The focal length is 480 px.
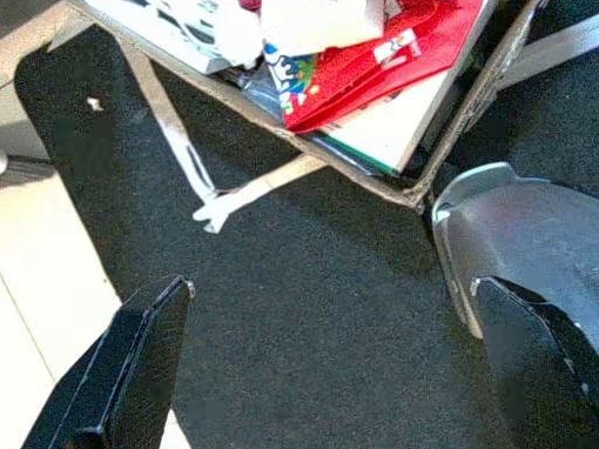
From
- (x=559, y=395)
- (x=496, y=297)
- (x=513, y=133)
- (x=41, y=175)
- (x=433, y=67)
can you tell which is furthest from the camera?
(x=41, y=175)

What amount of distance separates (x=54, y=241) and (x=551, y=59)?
717 millimetres

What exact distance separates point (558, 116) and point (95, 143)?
59.6cm

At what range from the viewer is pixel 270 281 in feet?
2.11

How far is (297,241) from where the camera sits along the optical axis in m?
0.63

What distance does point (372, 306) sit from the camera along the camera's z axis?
0.62 meters

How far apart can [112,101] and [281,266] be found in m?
0.32

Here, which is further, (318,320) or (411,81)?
(318,320)

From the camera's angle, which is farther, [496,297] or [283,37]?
[283,37]

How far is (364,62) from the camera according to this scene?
16.66 inches

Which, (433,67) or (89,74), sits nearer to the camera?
(433,67)

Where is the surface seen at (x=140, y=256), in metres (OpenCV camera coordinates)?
(-0.227, 0.047, 0.680)

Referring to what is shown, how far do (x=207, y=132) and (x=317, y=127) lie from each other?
228 mm

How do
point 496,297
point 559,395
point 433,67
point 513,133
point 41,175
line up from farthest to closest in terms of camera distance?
point 41,175 > point 513,133 > point 433,67 > point 496,297 > point 559,395

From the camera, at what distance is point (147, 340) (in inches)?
3.16

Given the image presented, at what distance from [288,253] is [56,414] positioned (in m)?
0.57

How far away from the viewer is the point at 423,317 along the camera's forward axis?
2.004 ft

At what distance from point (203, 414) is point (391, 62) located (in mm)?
555

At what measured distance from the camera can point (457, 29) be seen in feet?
1.30

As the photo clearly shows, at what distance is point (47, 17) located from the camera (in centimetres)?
66.0

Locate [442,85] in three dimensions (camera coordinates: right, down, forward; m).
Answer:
(0.122, -0.119, 0.410)

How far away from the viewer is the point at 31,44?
67.2cm

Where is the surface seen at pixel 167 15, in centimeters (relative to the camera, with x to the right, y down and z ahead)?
(-14.2, -22.3, 51.3)
